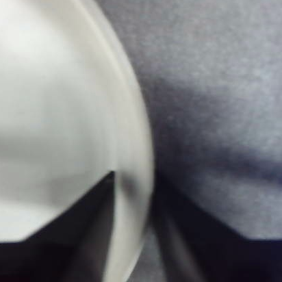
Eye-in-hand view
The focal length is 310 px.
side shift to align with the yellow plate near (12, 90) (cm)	5.4 left
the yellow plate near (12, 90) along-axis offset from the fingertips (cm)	2.7
